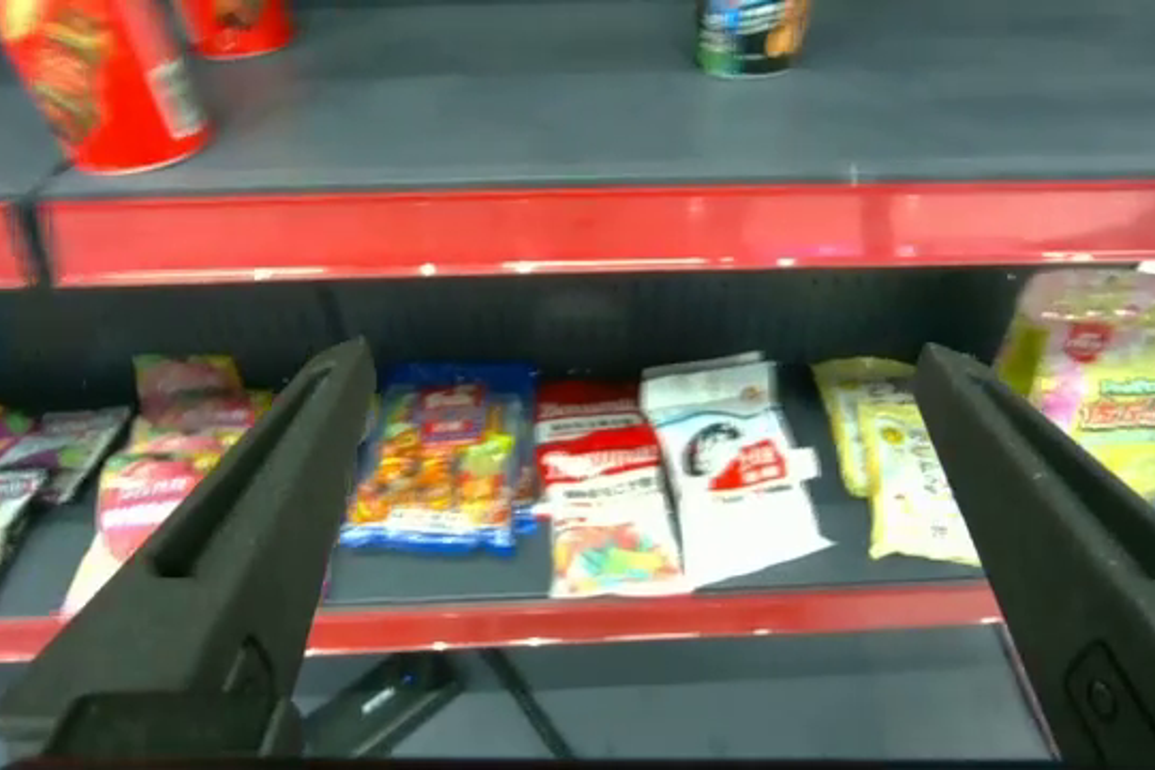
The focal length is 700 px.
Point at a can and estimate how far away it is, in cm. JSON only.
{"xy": [95, 56], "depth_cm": 31.4}
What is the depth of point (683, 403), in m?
0.724
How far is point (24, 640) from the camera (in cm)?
63.9
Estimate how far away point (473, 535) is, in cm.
64.3
